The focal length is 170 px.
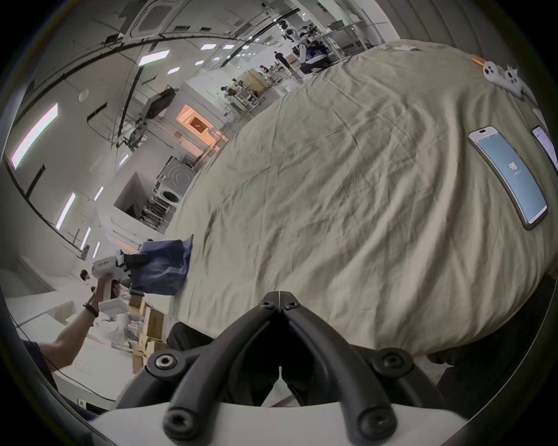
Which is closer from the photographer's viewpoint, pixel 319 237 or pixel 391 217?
pixel 391 217

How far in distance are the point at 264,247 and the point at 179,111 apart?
27.812 feet

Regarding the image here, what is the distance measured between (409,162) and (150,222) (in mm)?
8125

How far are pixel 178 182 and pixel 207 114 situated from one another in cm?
530.3

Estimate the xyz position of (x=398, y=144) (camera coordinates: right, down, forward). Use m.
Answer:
(0.176, -0.116, 0.183)

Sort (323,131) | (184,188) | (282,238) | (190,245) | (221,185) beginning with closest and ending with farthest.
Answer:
(282,238) < (323,131) < (190,245) < (221,185) < (184,188)

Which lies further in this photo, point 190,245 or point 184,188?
point 184,188

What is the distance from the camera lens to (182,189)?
2.489m

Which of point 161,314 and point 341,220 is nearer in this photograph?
point 341,220

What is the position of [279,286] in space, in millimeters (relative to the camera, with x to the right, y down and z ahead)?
(1, 84, 209)

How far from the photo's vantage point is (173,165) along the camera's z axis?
94.20 inches

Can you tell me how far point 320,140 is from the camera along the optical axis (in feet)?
1.019

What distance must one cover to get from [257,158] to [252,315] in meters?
0.467

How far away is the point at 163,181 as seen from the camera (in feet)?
7.277

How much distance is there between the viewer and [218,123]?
6033 mm

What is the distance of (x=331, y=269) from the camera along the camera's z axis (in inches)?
6.93

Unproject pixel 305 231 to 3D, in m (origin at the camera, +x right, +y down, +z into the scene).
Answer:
(0.036, 0.011, 0.227)

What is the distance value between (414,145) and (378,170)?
0.073m

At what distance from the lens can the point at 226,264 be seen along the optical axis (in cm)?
31.3

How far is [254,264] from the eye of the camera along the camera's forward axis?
0.260m

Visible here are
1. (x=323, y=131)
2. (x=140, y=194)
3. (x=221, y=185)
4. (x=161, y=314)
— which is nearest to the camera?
(x=323, y=131)

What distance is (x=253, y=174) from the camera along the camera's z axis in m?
0.427

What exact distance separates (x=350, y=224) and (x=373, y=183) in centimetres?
6.5
